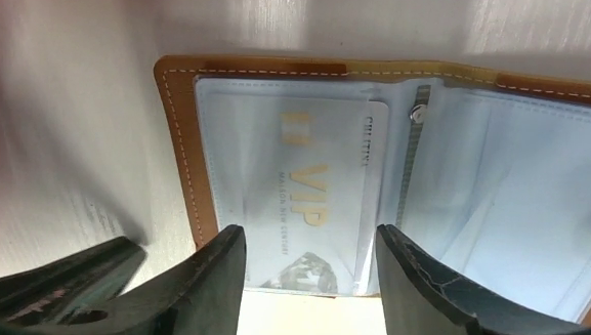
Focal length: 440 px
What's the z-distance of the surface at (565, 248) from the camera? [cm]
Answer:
About 13.9 centimetres from the camera.
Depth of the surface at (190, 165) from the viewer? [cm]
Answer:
I'd say 15.5 centimetres.
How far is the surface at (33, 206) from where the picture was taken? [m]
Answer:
Its depth is about 0.186 metres.
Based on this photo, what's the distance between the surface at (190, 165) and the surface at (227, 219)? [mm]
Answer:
Approximately 25 millimetres.
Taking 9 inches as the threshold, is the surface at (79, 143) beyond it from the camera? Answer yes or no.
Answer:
no
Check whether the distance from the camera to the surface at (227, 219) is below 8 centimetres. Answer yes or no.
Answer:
no
